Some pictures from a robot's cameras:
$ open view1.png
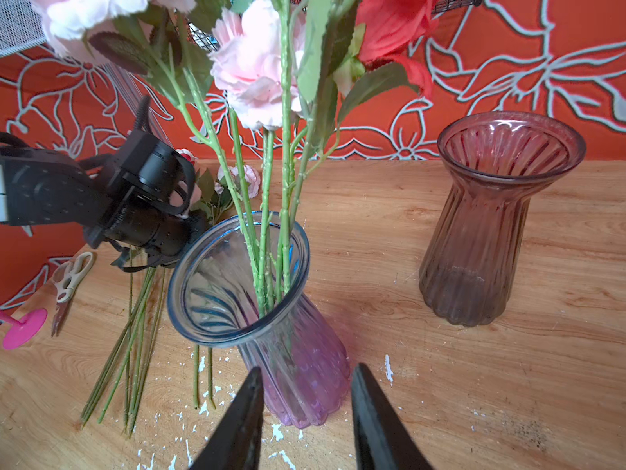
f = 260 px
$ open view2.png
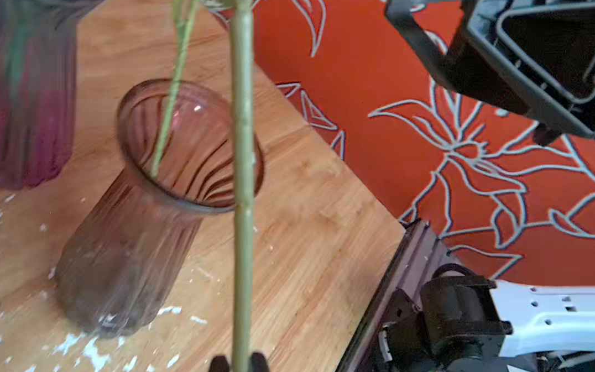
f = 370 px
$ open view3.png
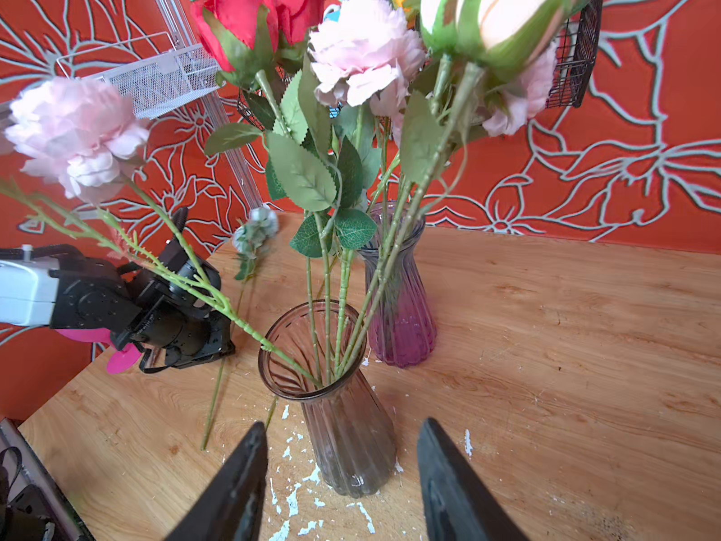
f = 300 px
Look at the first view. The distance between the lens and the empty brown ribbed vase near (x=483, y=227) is 24 cm.
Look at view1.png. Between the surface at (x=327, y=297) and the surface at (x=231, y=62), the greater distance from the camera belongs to the surface at (x=327, y=297).
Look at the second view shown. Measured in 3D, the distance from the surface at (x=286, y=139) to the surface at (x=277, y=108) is 7 cm.
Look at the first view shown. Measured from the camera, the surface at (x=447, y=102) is 52 cm away.
